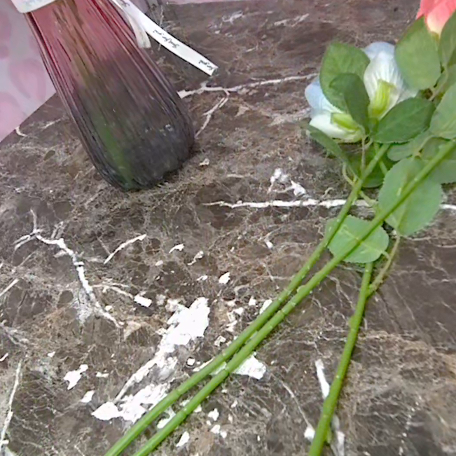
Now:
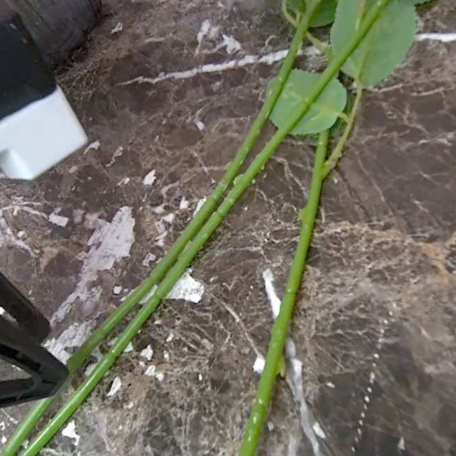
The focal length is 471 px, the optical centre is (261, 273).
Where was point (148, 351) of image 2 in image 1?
[214, 413]
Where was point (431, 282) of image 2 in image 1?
[448, 383]
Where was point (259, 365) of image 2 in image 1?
[309, 433]
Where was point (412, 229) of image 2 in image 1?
[435, 343]
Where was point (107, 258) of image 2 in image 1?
[184, 335]
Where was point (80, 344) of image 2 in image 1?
[155, 402]
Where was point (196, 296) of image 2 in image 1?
[258, 374]
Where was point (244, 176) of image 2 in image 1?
[304, 287]
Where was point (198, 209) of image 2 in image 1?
[265, 307]
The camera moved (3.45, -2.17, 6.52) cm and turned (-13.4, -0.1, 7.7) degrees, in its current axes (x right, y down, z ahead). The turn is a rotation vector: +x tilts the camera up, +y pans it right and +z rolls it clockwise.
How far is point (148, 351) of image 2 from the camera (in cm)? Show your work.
In image 1: (214, 413)
Lens distortion: small, but non-square pixels can throw off triangulation
Depth ~ 23.2 cm
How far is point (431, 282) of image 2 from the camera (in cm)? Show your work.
In image 1: (448, 383)
Lens distortion: small, but non-square pixels can throw off triangulation
Depth ~ 18.9 cm
